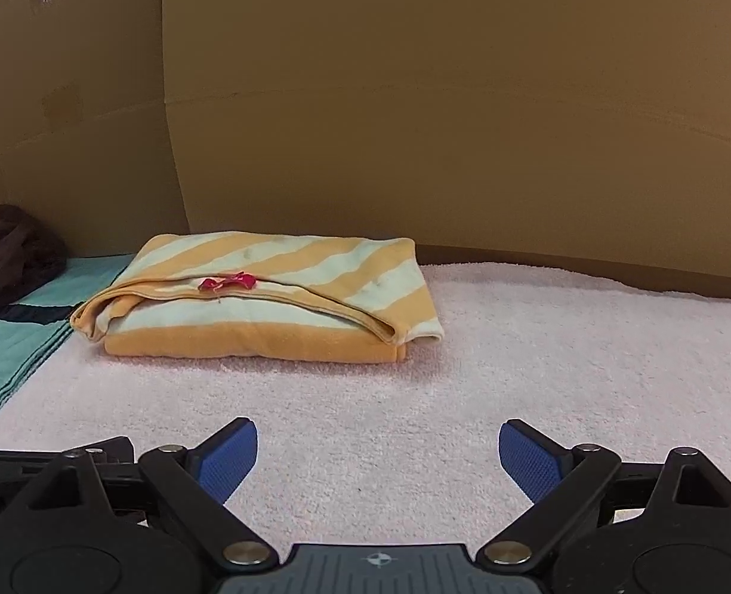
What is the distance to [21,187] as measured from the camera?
0.450 m

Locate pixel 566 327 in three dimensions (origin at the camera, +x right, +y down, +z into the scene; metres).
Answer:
(0.142, 0.020, 0.290)

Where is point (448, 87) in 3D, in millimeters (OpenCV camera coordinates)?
(62, -160, 306)

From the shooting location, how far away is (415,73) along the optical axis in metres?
0.304

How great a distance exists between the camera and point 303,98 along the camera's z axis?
0.327 metres

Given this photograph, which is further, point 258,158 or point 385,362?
point 258,158

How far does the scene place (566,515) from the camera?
6.2cm

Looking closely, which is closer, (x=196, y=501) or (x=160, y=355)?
(x=196, y=501)

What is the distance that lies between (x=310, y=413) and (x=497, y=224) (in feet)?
0.750

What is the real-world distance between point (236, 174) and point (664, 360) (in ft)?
1.217

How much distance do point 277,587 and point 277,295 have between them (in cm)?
21.0

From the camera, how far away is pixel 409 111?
0.321m

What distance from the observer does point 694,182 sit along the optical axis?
303mm

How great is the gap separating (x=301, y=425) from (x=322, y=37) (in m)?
0.279

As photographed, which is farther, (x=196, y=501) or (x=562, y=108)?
(x=562, y=108)

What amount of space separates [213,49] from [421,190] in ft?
0.708

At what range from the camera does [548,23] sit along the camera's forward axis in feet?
0.869

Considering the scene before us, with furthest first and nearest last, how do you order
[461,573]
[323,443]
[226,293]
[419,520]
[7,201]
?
[7,201] > [226,293] > [323,443] > [419,520] > [461,573]

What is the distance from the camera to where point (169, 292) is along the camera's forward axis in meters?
0.261

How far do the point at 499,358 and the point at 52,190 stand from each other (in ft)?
1.774

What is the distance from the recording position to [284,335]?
9.77 inches

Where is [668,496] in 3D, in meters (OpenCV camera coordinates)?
(0.055, 0.035, 0.060)

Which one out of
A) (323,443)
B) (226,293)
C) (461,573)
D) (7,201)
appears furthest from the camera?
(7,201)
